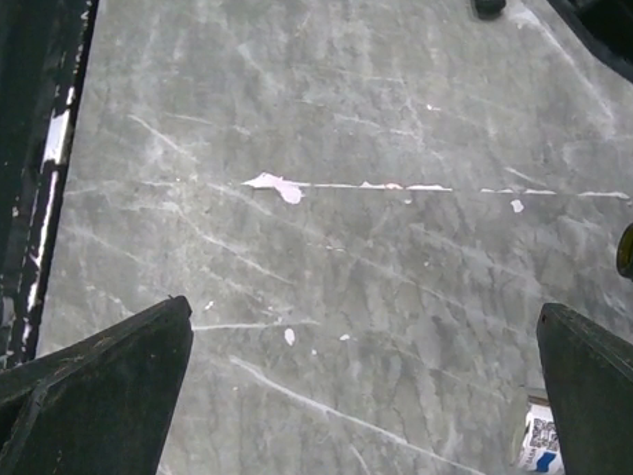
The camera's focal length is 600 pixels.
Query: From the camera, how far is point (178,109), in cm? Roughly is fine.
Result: Depth: 36cm.
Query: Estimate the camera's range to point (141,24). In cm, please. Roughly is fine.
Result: Point (141,24) sits about 38cm away.
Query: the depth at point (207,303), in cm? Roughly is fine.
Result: Approximately 33cm.
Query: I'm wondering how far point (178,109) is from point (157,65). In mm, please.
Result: About 32mm apart.
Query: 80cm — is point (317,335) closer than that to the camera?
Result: yes
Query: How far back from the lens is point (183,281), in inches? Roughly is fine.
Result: The depth is 13in.
